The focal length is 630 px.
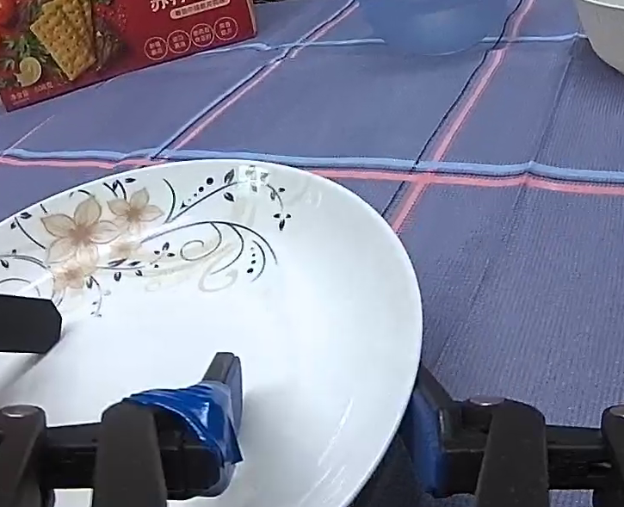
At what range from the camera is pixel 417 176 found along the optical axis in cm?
27.0

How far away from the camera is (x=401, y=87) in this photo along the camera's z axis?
34.8cm

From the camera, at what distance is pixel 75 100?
1.556 feet

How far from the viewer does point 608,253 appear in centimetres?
20.3

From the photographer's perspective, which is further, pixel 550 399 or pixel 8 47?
pixel 8 47

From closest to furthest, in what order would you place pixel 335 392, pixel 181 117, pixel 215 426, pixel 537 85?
pixel 215 426 → pixel 335 392 → pixel 537 85 → pixel 181 117

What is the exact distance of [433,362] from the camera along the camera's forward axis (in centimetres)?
18.5

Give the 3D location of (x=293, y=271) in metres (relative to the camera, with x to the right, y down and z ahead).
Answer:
(-0.005, 0.005, 0.181)

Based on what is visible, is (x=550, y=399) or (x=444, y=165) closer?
(x=550, y=399)

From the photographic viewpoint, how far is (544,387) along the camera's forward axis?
16.7 cm

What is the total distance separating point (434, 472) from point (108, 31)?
47.1 cm

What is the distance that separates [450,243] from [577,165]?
71 mm

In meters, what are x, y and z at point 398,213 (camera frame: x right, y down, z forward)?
(0.034, -0.016, 0.252)

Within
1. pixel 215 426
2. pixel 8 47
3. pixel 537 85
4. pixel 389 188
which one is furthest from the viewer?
pixel 8 47

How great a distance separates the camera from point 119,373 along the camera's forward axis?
0.566ft

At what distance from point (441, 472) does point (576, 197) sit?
0.554 feet

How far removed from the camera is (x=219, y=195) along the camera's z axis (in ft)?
0.675

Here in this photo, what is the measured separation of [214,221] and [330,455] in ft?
0.317

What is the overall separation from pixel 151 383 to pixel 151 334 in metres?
0.021

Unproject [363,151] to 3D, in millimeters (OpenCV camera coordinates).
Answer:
(24, -48, 299)

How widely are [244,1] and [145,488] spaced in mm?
466

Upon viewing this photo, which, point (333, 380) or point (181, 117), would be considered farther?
point (181, 117)

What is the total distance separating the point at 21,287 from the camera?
0.653ft
